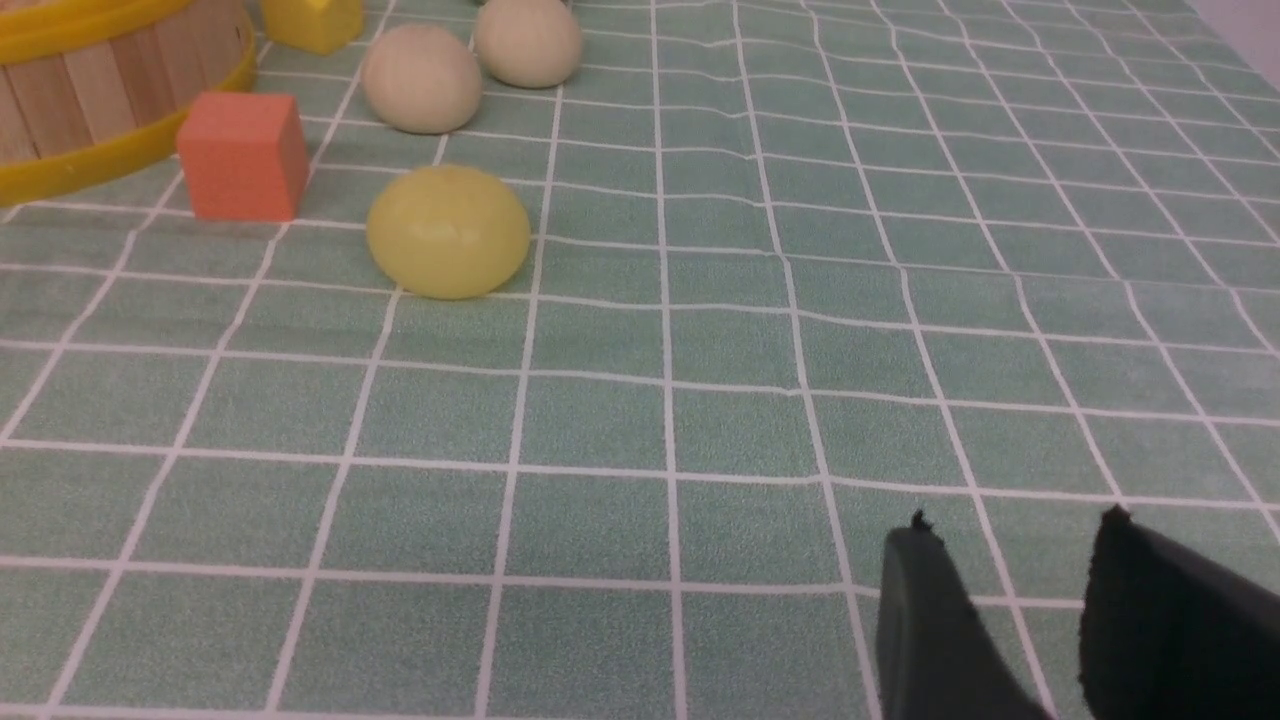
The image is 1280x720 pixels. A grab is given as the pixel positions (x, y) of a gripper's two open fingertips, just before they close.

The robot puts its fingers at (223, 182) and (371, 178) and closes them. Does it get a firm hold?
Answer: No

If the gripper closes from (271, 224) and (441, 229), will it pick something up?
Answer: No

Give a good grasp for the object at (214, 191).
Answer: [[178, 175], [330, 181]]

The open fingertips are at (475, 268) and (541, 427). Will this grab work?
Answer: No

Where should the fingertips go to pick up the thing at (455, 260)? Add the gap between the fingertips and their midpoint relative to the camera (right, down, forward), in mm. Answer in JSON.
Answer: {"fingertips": [[344, 263], [555, 255]], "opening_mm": 74, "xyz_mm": [-74, -42, 327]}

